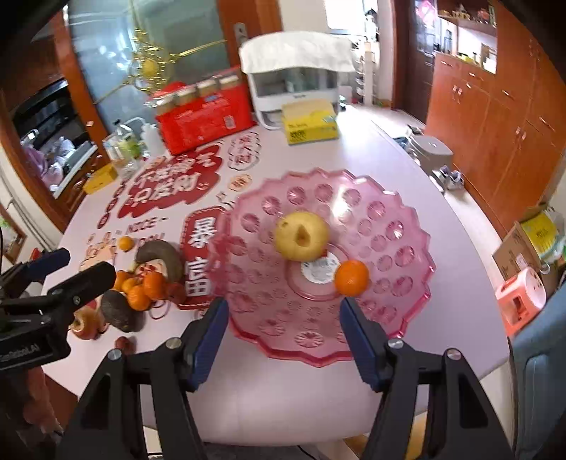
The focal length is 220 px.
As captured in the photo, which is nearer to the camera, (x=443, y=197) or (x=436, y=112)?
(x=443, y=197)

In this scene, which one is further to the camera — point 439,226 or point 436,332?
point 439,226

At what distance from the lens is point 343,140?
1.647ft

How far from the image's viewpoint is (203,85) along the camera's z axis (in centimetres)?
47.9

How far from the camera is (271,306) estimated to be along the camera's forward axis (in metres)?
0.247

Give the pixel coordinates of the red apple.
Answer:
(85, 323)

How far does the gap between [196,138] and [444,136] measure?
78.73 inches

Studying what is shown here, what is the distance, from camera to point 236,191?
42.6cm

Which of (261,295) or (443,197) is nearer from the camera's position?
(261,295)

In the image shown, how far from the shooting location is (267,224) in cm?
31.8

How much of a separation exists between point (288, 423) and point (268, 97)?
670mm

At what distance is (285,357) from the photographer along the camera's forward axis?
6.74 inches

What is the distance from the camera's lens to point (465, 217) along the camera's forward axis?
115.3 centimetres

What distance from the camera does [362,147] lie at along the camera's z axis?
1.556 ft

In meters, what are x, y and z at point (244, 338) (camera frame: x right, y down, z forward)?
(-0.037, 0.088, 0.186)

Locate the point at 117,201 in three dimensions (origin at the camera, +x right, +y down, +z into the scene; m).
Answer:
(-0.506, -0.129, 0.509)

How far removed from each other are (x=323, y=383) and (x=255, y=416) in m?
0.090

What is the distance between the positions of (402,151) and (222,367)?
580mm
